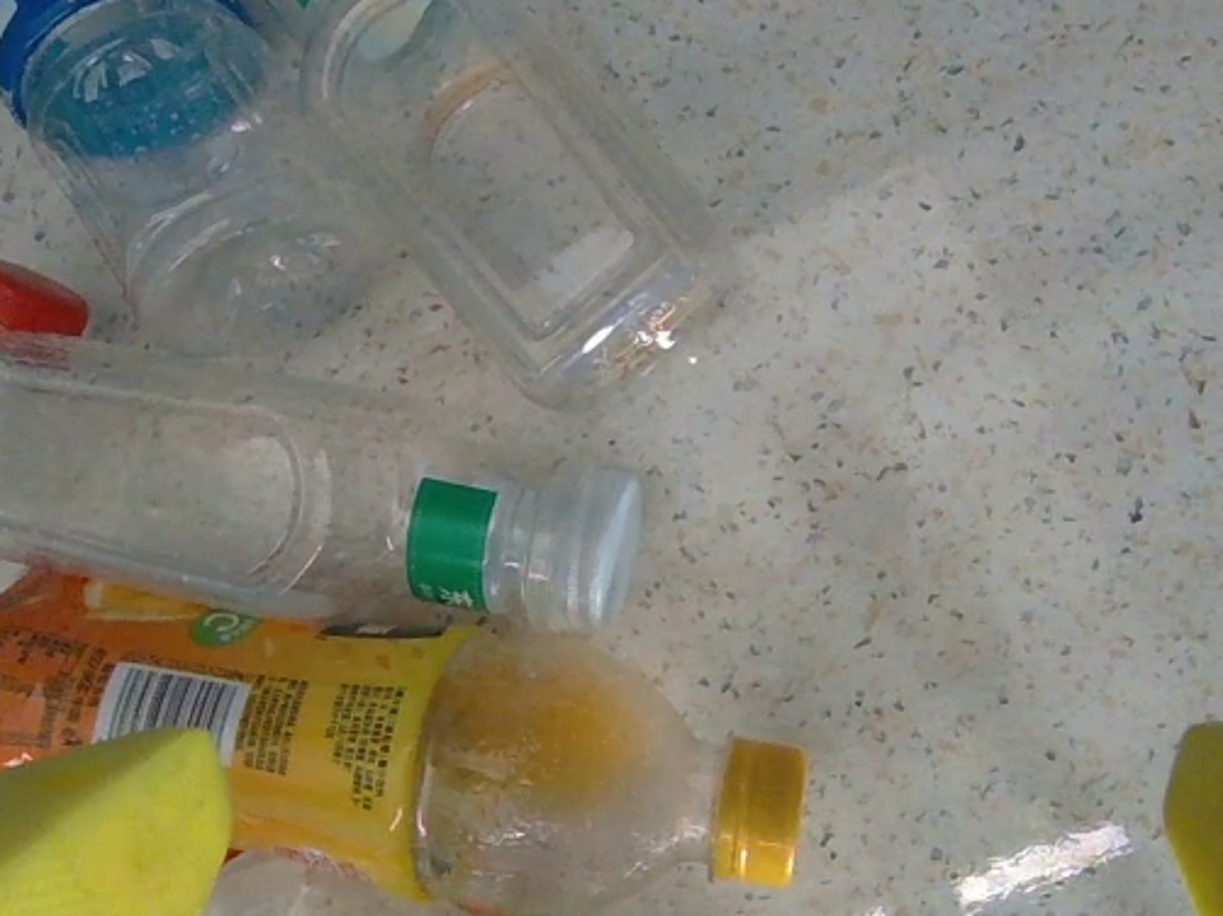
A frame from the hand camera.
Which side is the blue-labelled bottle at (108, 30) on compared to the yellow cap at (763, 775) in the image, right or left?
left
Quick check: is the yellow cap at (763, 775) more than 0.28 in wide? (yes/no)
yes
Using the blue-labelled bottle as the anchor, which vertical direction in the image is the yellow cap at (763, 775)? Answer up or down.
down
